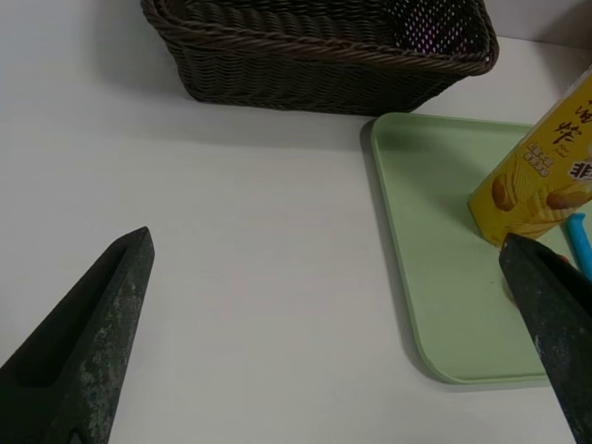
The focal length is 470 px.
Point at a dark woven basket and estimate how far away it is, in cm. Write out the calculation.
Pixel: (333, 54)
Opposite edges: (172, 55), (497, 55)
Size in pixels = 497 - 172 = 325 px
Real size: about 27.2 cm
Distance from the camera = focal length * real size / size in pixels = 470 * 27.2 / 325 = 39.3 cm
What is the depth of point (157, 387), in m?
0.309
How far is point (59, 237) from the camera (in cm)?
34.5
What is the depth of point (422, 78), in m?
0.405
